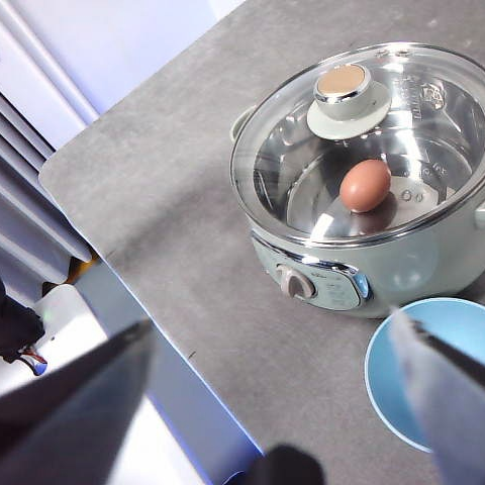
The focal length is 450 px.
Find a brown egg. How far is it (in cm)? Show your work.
Position in the image: (367, 181)
Endpoints: (345, 206), (386, 165)
Apparent size = √((386 − 345)² + (206 − 165)²) = 58 px
True size ≈ 5.4 cm
Distance = focal length × true size / apparent size = 450 × 5.4 / 58 = 41.9 cm
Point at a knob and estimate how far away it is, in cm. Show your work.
Position in the image: (295, 283)
Endpoints: (279, 276), (313, 293)
Apparent size = √((313 − 279)² + (293 − 276)²) = 38 px
True size ≈ 3.3 cm
Distance = focal length × true size / apparent size = 450 × 3.3 / 38 = 39.1 cm
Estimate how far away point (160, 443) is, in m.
0.44
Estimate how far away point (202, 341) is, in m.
0.49
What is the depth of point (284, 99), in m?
0.46
